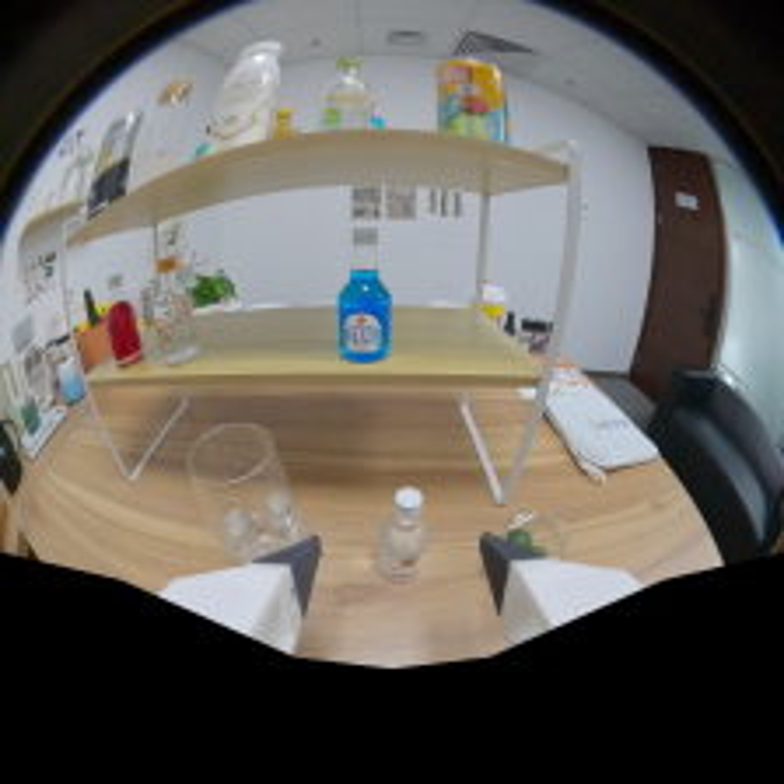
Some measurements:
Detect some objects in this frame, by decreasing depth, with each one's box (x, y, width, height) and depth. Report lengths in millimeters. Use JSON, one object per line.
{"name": "green potted plant", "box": [189, 270, 49, 42], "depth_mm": 1205}
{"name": "white canvas bag", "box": [546, 374, 112, 109], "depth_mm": 394}
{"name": "wooden two-tier shelf", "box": [63, 130, 518, 374], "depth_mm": 266}
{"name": "clear glass cup", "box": [500, 511, 67, 49], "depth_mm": 218}
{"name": "clear glass cup", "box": [186, 424, 118, 140], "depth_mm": 212}
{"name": "blue liquid bottle", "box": [340, 228, 52, 136], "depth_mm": 208}
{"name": "white bottle", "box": [378, 486, 49, 95], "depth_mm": 202}
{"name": "small clear glass bottle", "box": [154, 256, 46, 108], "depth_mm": 202}

